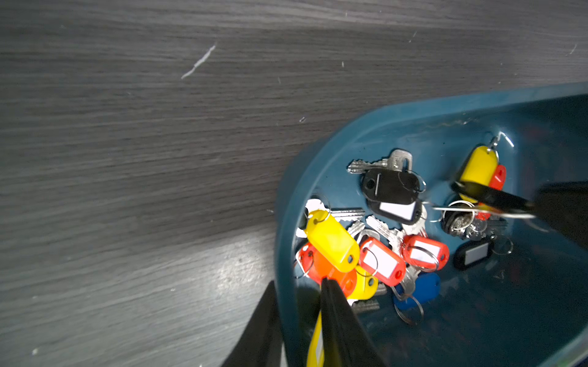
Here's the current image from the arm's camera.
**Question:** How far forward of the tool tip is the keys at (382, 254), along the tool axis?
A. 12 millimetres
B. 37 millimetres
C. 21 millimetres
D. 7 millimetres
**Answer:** B

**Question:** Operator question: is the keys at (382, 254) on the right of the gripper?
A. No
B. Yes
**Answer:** B

